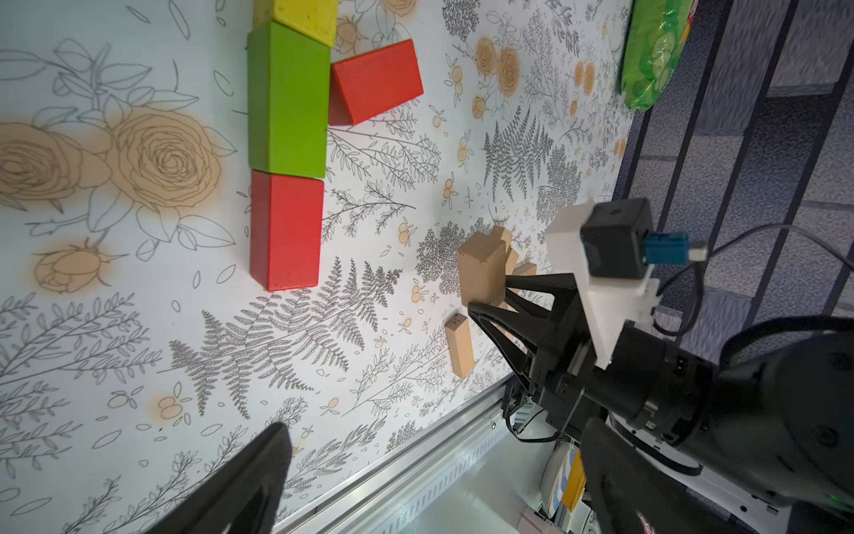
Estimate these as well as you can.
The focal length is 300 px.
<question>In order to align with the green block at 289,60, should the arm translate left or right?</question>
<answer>left</answer>
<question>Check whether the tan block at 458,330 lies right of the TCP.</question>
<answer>yes</answer>
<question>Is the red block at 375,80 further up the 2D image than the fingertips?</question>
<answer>yes</answer>
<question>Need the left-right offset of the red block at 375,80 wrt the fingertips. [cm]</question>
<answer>left: 3.2 centimetres</answer>
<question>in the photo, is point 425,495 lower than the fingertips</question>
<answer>yes</answer>
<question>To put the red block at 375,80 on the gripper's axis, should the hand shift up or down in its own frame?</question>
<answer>up</answer>
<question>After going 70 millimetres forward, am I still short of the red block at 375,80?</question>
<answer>yes</answer>
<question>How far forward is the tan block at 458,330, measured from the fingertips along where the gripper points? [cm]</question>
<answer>19.9 centimetres</answer>
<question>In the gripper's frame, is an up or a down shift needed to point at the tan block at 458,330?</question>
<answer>down</answer>
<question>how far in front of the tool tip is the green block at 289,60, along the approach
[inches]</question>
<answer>4.0 inches</answer>
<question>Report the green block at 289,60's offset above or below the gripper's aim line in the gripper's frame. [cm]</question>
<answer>up: 10.5 centimetres</answer>
